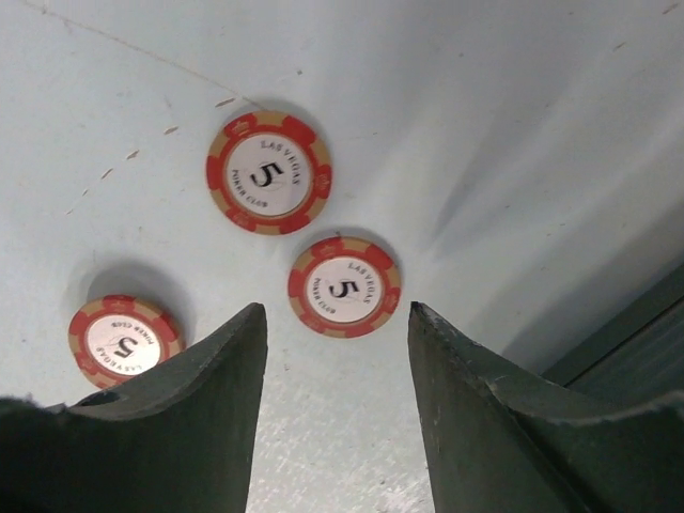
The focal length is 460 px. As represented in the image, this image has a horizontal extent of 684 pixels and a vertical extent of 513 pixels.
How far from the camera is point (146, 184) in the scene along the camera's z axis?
148 mm

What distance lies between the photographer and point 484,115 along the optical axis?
0.459 ft

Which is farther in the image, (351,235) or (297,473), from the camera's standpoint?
(297,473)

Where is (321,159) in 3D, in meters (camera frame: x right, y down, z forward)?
(-0.007, -0.030, 0.143)

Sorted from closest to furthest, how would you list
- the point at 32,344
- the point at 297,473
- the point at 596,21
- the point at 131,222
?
the point at 596,21 < the point at 131,222 < the point at 32,344 < the point at 297,473

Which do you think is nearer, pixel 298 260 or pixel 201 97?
pixel 201 97

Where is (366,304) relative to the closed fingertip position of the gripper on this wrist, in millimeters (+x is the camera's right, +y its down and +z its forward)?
(10, -1, 18)

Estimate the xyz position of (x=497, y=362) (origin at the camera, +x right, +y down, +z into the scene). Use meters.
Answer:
(0.032, 0.022, 0.094)

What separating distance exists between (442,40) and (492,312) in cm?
9.5

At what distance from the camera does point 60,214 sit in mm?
152

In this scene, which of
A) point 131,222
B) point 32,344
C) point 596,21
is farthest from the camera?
point 32,344

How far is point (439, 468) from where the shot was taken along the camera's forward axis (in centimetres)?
10.2

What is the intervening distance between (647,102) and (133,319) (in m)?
0.179

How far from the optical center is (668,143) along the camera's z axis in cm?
14.4

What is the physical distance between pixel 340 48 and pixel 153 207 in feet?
0.257

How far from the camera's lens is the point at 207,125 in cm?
14.0

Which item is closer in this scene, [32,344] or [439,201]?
[439,201]

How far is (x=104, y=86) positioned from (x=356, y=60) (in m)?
0.075

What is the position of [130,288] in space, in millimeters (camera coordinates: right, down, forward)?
(-76, 11, 164)

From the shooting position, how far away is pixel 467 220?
0.154m

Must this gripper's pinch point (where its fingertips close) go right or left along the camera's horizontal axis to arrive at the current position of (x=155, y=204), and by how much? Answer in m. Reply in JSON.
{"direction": "left", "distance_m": 0.060}

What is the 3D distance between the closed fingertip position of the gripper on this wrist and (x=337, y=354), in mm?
34

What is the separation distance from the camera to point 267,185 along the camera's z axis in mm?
146

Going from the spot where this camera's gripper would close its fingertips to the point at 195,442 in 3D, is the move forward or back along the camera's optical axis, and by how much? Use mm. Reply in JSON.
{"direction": "back", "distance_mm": 77}

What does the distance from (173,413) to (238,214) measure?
94 millimetres

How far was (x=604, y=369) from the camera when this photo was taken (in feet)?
0.493

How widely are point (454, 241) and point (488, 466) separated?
0.320 feet
